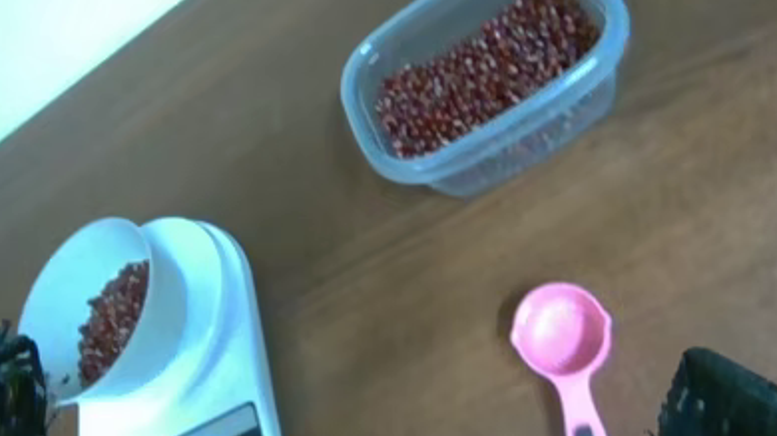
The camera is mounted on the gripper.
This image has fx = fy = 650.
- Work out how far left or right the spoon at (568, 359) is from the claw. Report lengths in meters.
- Right by 0.099 m.
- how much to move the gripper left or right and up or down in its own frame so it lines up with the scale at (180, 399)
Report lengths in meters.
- Left by 0.117 m, then down by 0.248 m.
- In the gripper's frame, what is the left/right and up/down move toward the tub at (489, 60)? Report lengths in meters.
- Right by 0.075 m, then down by 0.051 m.
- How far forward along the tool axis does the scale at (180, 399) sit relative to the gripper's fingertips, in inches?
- 9.1 in.
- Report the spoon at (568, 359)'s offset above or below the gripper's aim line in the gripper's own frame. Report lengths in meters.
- Down by 0.158 m.
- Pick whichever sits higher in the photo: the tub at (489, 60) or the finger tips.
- The tub at (489, 60).
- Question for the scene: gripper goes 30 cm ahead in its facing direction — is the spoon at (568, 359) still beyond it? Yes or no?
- No.
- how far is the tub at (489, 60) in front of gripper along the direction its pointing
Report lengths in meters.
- 0.312 m.
